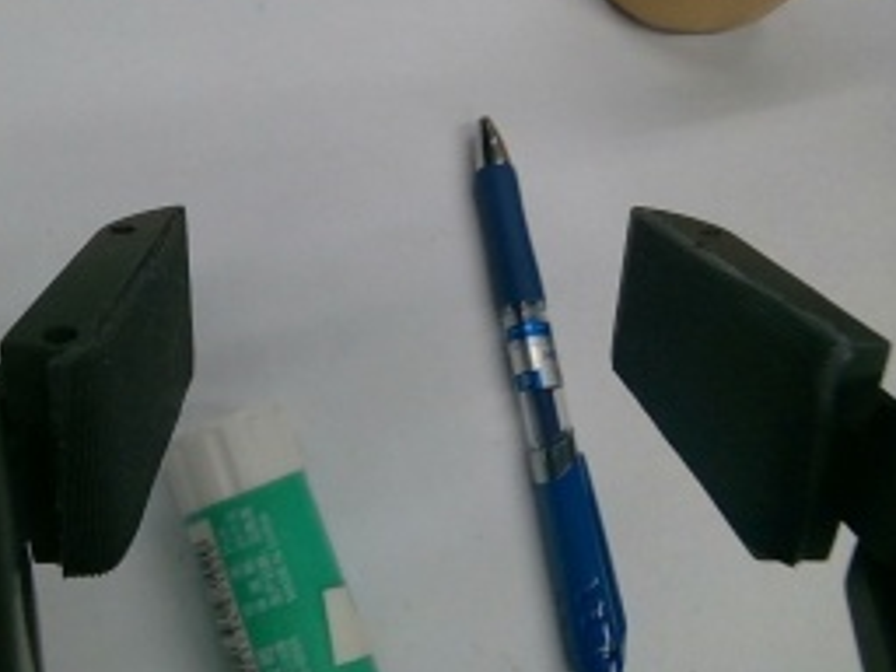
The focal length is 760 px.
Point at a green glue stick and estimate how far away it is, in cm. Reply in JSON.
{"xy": [288, 621], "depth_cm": 13.1}
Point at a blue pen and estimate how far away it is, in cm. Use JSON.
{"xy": [586, 593], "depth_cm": 16.8}
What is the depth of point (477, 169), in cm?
20.5
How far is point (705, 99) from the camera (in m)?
0.253
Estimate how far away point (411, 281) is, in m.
0.193
